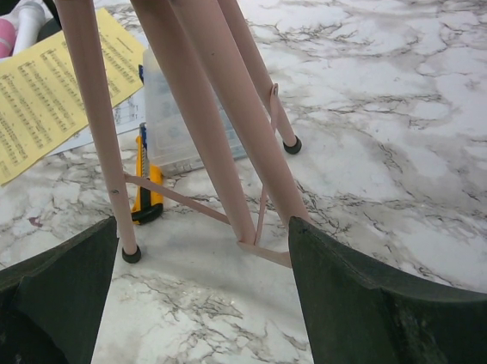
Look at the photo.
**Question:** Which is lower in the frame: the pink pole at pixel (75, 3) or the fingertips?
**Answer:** the fingertips

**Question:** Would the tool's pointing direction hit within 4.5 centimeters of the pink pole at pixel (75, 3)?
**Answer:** no

